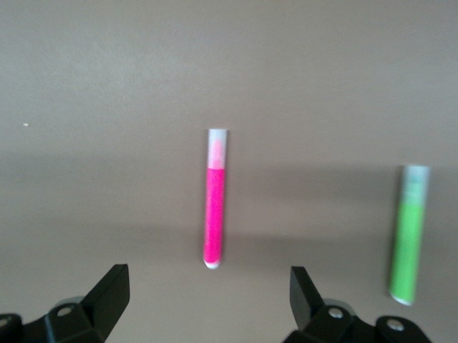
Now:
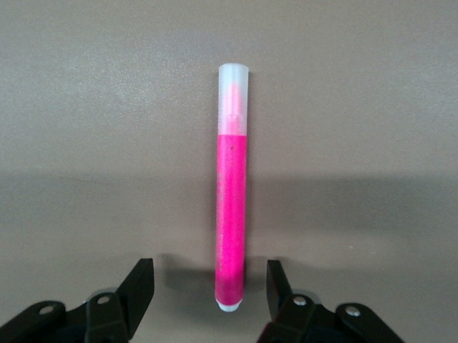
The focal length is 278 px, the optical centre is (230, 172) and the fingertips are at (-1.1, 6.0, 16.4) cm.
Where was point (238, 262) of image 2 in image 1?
[217, 239]
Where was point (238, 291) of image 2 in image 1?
[218, 256]
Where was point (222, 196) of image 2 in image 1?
[209, 203]
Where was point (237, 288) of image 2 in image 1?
[218, 254]
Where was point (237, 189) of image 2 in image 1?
[218, 200]
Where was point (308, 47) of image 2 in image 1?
[264, 116]
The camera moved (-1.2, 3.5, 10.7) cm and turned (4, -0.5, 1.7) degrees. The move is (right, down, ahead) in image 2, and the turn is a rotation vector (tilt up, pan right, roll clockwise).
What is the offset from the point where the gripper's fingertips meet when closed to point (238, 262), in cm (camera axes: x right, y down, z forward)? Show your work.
Same point in image 1: (217, 239)
Lens distortion: small
Corrected for the turn = (217, 239) rotated by (-4, 0.5, -1.7) degrees = (222, 260)
Disparity in x = 222 - 238 = -16 px
Pixels from centre = 222 - 230 = -8 px
Depth = (focal length × move right - pixels from centre × move ahead) / disparity = (278 × (-1.2) - (-8) × 10.7) / (-16) = (-333.6 - (-85.6)) / (-16) = -248 / (-16) = 15.5 cm
Right of the camera = (x - centre x) × depth / focal length = (238 - 230) × 15.5 / 278 = 0.4 cm
Down from the camera = (y - centre y) × depth / focal length = (262 - 172) × 15.5 / 278 = 5.0 cm
From the fingertips = (right, down, depth) - fingertips = (0.4, 5.0, 15.5) - (-1.1, 6.0, 16.4) = (1.5, -1.0, -0.9) cm
Would closing now pinch that exact spot? maybe
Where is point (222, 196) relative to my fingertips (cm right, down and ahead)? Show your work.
Same point in image 1: (209, 203)
Lens distortion: small, but the parallax is too slight for a reliable depth
Estimated depth ≈ 14.5 cm
Right of the camera = (x - centre x) × depth / focal length = (222 - 230) × 14.5 / 278 = -0.4 cm
Down from the camera = (y - centre y) × depth / focal length = (196 - 172) × 14.5 / 278 = 1.3 cm
From the fingertips = (right, down, depth) - fingertips = (-0.4, 1.3, 14.5) - (-1.1, 6.0, 16.4) = (0.7, -4.7, -1.9) cm
Would closing now pinch that exact spot? no
